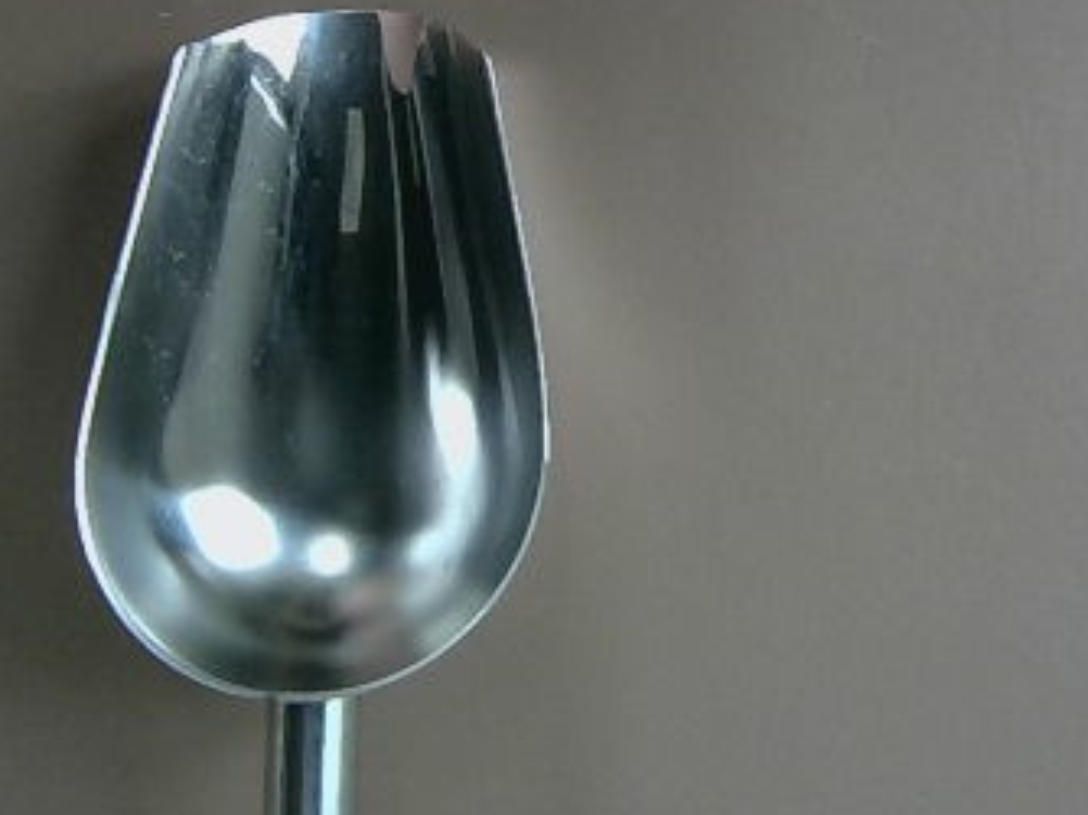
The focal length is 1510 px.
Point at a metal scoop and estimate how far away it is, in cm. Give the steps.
Pixel: (314, 438)
Endpoints: (79, 448), (523, 549)
Size in pixels = √((523 − 79)² + (549 − 448)²) = 455 px
Physical size ≈ 9.6 cm
Distance from the camera = focal length × physical size ÷ size in pixels = 1510 × 9.6 ÷ 455 = 31.9 cm
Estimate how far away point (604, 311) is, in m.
0.348
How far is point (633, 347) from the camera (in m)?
0.347
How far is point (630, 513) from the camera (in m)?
0.348
